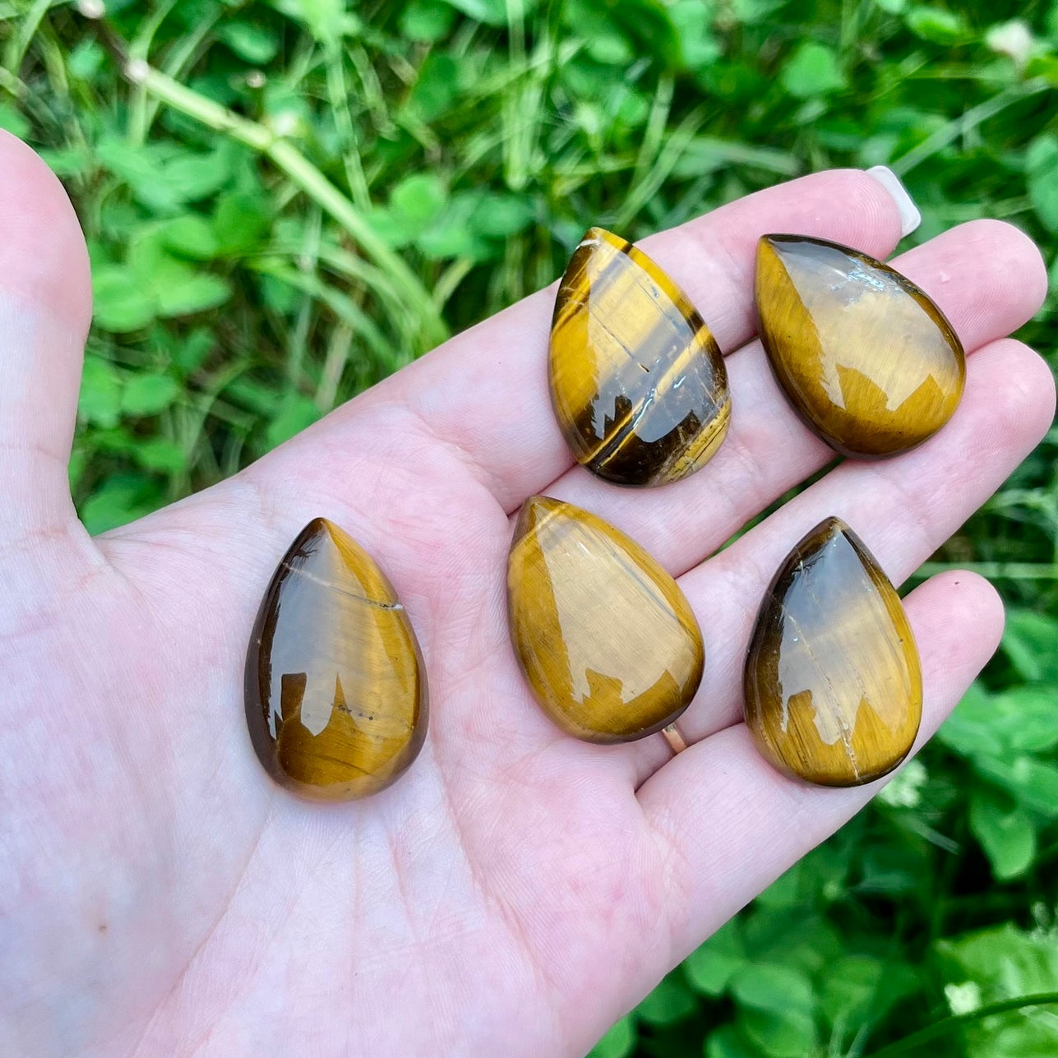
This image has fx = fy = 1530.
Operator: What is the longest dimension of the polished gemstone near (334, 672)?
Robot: 35 mm.
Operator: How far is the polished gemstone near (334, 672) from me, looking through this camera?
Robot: 191 mm.
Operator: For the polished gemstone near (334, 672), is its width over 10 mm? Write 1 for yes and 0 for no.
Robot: 1
